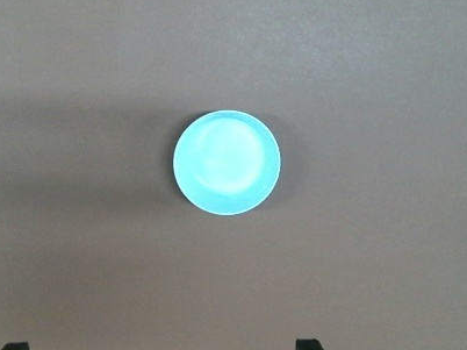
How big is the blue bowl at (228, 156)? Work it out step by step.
True span ≈ 12.3 cm
Edges: (173, 162), (280, 162)
Span in pixels = 280 - 173 = 107 px
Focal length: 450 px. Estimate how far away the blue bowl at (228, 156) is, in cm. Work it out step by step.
Depth = focal length · true span / span in pixels = 450 · 12.3 / 107 = 51.7 cm
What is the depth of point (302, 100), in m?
0.523
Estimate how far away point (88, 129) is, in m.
0.544
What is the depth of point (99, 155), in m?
0.552
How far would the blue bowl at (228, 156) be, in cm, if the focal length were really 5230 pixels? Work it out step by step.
Depth = focal length · true span / span in pixels = 5230 · 12.3 / 107 = 601.2 cm
